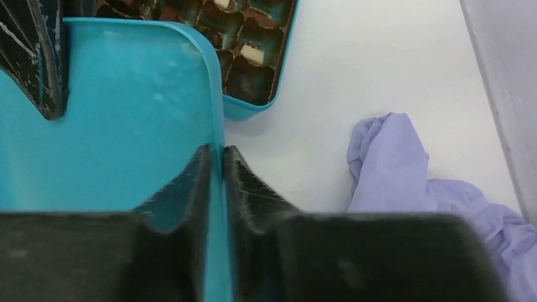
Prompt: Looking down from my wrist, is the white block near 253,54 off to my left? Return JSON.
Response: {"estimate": false}

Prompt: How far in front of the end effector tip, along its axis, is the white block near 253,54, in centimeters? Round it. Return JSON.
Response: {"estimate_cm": 19}

